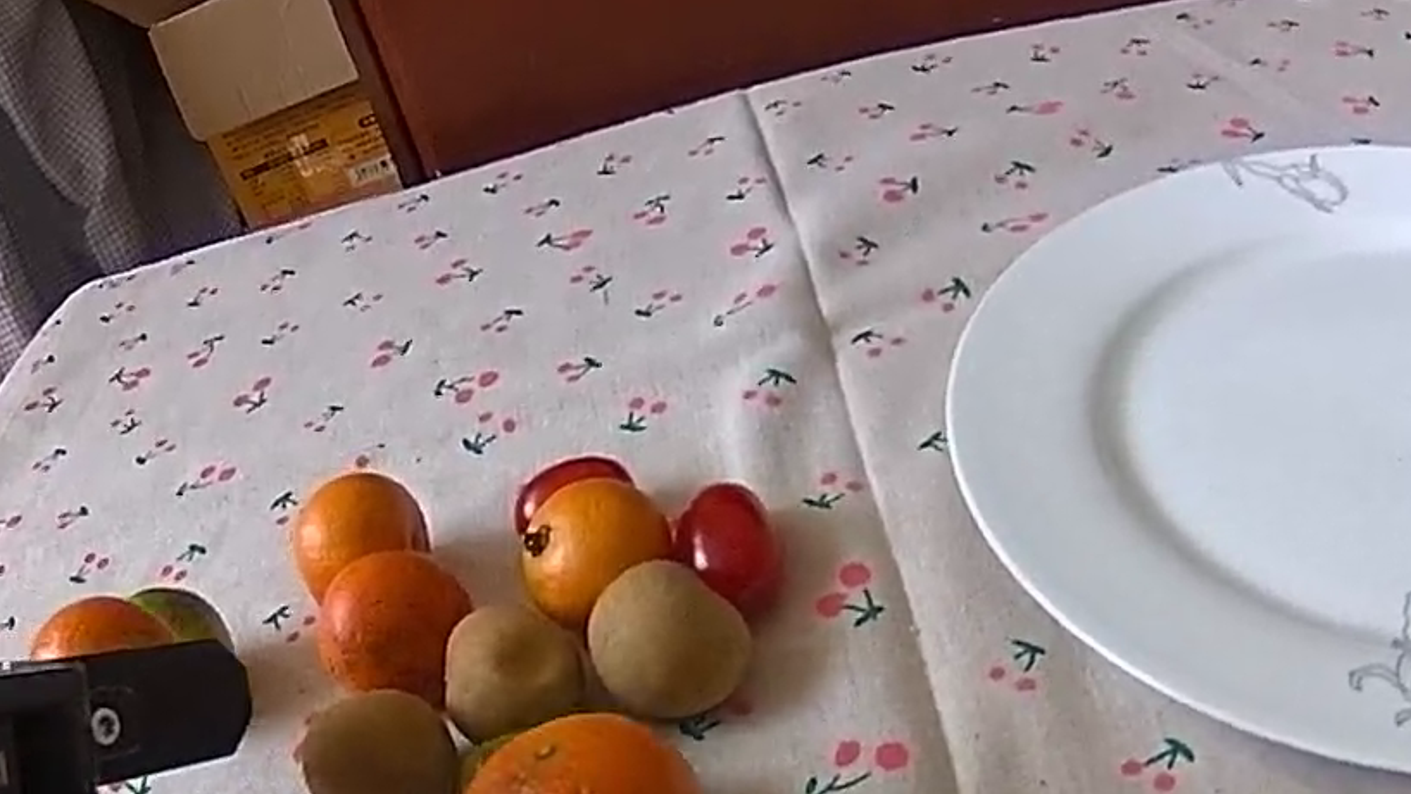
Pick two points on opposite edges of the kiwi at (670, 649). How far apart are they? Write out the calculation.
Actual size ≈ 2.9 cm
Opposite edges: (608, 587), (721, 700)
Apparent size = √((721 − 608)² + (700 − 587)²) = 160 px
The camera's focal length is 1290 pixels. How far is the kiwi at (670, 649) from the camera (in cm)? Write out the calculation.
Depth = focal length × actual size / apparent size = 1290 × 2.9 / 160 = 23.4 cm
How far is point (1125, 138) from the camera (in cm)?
34.6
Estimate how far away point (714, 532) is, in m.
0.246
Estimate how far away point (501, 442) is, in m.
0.321
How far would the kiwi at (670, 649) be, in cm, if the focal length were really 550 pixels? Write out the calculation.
Depth = focal length × actual size / apparent size = 550 × 2.9 / 160 = 10.0 cm
